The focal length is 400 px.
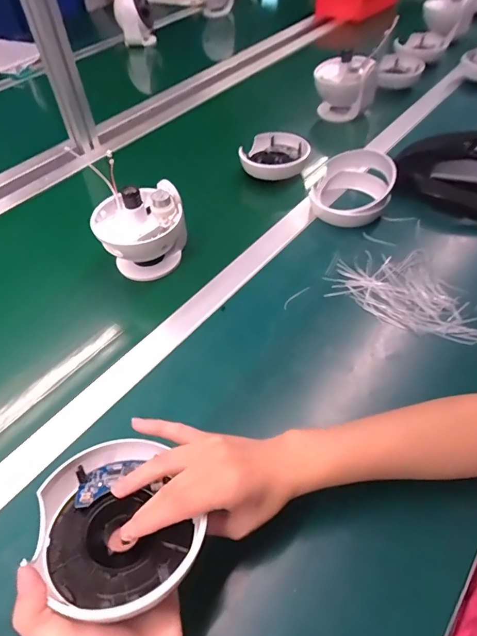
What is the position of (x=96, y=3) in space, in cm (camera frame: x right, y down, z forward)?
(-58.7, -128.1, 171.8)

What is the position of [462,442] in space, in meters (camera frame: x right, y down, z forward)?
(0.175, 0.099, 0.317)

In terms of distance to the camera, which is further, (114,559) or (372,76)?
(372,76)

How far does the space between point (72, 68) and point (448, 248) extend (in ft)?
2.265

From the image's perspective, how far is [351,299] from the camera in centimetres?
52.1

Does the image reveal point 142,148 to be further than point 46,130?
No

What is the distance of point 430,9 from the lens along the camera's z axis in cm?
107.8

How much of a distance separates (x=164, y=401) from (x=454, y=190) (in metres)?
0.534

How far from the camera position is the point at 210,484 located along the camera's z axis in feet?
0.840

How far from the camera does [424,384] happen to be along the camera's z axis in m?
0.438

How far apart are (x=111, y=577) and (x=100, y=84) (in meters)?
1.678

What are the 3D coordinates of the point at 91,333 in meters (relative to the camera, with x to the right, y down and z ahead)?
(-0.434, 0.051, 1.170)

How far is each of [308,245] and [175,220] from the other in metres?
0.194

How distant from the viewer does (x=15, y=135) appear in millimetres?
1183

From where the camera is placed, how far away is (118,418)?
419mm

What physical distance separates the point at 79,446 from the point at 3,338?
0.831 metres

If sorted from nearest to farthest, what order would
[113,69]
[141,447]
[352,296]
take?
[141,447] < [352,296] < [113,69]

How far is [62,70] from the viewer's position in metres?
0.716

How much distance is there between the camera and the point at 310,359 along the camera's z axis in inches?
17.95

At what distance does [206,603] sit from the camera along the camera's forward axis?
30.7cm

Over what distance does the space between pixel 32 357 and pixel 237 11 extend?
6.236 feet

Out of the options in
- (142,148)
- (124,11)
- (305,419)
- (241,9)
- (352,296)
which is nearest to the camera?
(305,419)

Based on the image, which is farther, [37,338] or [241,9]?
[241,9]
